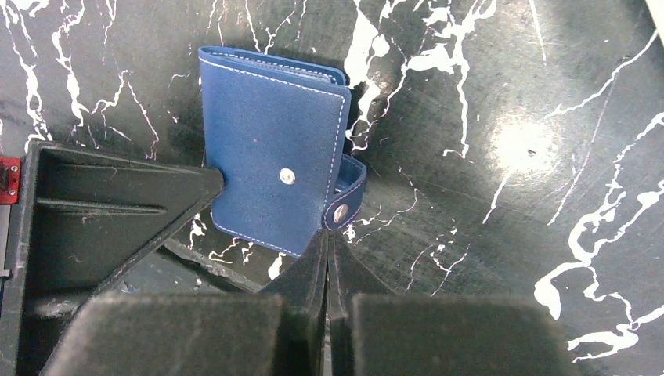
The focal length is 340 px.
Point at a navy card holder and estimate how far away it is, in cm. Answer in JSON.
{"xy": [275, 98], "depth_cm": 15.2}
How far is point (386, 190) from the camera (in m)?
0.18
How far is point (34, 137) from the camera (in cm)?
24.4
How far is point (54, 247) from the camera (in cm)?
13.5
